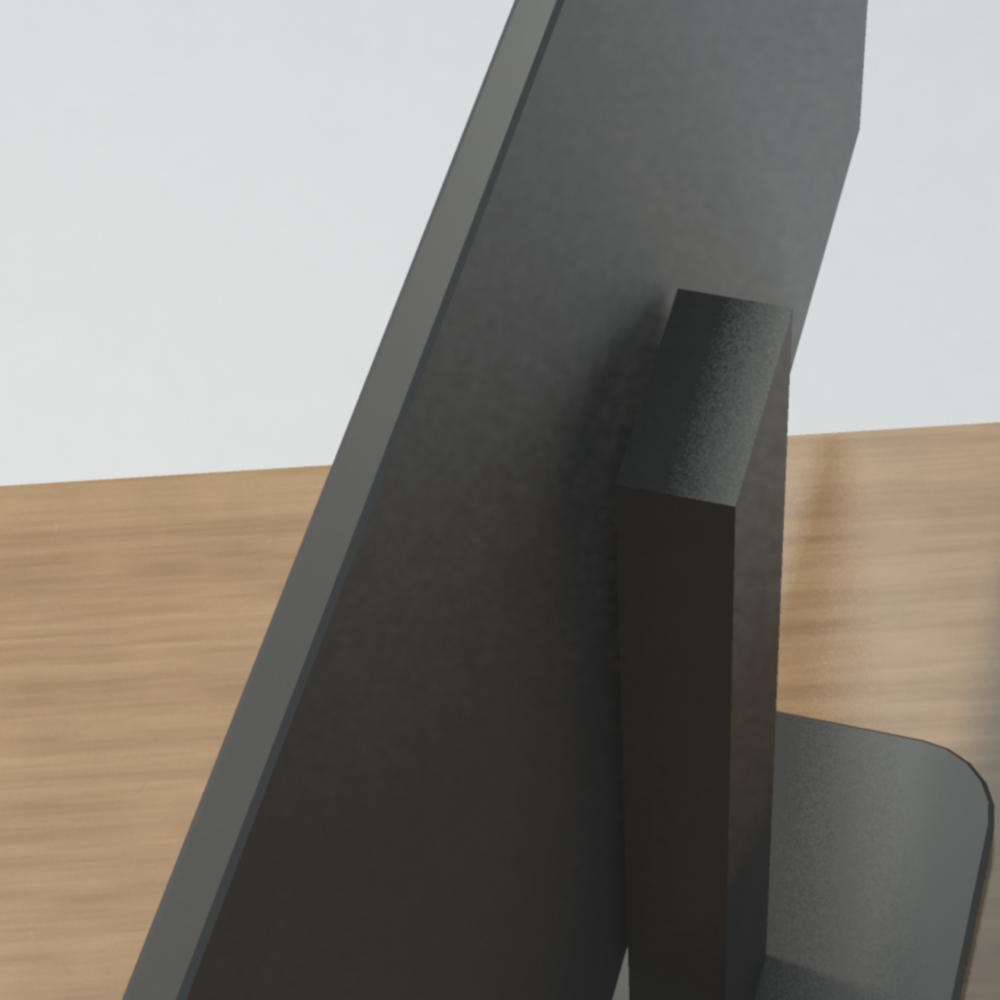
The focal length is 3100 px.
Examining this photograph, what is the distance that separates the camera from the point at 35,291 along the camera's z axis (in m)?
1.957

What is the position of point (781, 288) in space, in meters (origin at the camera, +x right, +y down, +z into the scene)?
(0.077, -0.058, 0.844)

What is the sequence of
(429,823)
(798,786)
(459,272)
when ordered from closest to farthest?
(459,272)
(429,823)
(798,786)

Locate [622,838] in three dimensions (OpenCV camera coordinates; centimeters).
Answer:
(2.9, 8.1, 74.1)

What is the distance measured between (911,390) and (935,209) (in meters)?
0.152

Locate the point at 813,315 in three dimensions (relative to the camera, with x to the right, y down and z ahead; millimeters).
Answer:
(193, -114, 1914)

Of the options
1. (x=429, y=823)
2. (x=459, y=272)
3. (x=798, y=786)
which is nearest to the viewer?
(x=459, y=272)

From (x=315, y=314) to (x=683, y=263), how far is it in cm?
127.3

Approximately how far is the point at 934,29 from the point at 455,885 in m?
1.592

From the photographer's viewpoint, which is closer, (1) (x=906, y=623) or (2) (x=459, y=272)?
(2) (x=459, y=272)

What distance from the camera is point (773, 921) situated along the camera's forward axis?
87.4 centimetres

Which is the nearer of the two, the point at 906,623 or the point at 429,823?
the point at 429,823

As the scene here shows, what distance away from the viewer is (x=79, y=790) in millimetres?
925

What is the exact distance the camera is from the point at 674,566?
0.645 m

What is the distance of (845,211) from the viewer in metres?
1.968

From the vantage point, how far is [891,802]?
897mm

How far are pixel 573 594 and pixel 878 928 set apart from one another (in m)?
0.291

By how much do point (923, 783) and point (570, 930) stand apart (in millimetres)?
238

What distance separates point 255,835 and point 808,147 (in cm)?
47.1

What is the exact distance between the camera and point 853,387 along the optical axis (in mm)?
1877

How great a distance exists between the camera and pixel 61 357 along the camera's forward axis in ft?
6.305

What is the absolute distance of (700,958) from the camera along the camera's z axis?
2.521 feet
